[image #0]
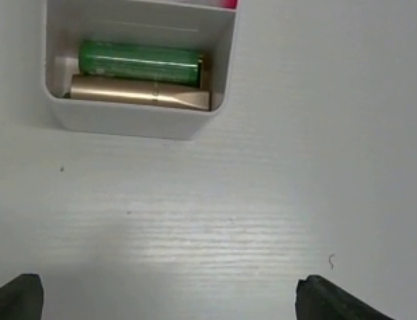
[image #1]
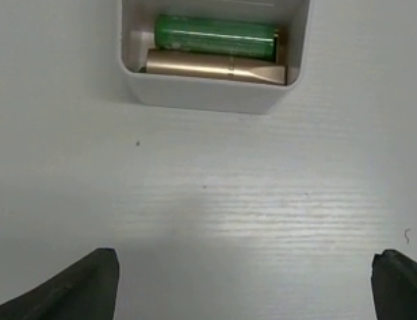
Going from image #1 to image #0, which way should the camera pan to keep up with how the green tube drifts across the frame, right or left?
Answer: Left
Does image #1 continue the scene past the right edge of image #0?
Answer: No
